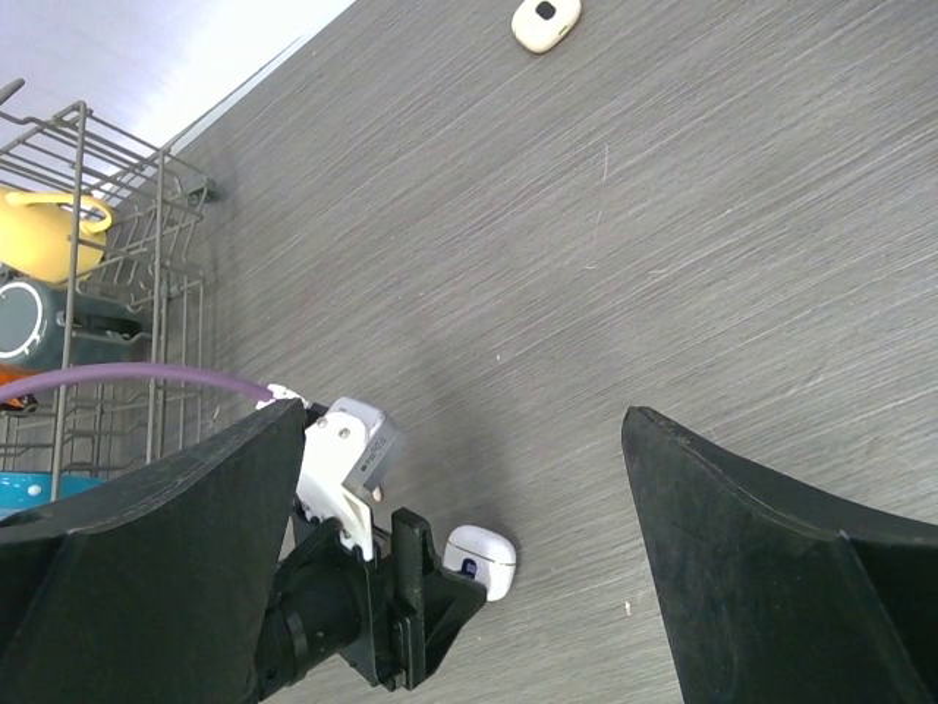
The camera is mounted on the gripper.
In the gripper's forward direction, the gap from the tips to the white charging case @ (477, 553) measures 6 centimeters.
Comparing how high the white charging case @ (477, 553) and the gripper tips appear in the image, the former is lower.
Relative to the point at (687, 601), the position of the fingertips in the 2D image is higher.
